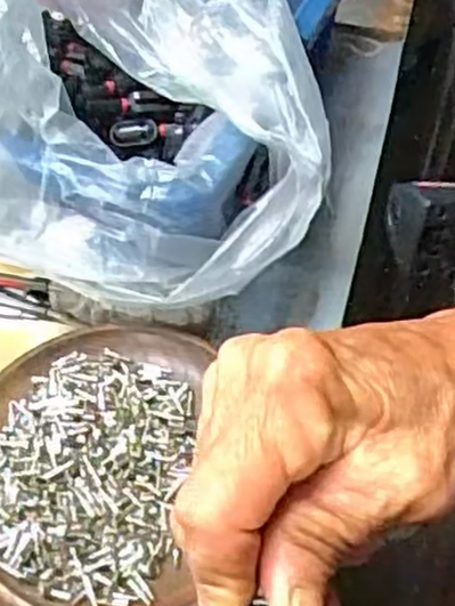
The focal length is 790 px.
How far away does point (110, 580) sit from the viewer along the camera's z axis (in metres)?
0.258

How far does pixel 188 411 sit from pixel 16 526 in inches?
2.92

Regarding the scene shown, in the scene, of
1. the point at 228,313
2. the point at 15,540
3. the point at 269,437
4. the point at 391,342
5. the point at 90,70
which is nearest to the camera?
the point at 269,437

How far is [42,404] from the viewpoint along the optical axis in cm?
29.2

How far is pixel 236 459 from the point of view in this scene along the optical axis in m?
0.192

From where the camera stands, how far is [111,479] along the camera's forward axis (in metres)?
0.277

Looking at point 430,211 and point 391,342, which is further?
point 430,211

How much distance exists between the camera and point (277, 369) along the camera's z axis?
0.647 ft

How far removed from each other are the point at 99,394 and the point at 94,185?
0.078 metres

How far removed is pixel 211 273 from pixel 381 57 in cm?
28.6

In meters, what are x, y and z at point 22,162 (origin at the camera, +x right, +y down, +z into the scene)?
(-0.081, -0.055, 0.303)

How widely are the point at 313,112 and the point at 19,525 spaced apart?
191 millimetres

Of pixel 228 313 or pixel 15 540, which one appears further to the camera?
pixel 228 313

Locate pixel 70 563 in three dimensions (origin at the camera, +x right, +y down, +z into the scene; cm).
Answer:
(-5.0, 8.1, 25.8)

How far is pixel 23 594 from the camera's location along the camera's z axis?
25.0 centimetres

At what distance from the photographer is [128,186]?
0.940 feet

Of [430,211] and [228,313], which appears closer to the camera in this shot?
[430,211]

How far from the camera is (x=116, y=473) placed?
279mm

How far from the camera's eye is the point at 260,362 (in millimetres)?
202

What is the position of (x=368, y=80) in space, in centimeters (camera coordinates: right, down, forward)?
(8.8, -13.9, 49.0)

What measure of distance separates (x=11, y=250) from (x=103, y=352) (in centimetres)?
5.4

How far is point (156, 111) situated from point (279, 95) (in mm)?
70

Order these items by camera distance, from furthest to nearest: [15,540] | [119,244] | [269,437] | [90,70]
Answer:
[90,70], [119,244], [15,540], [269,437]
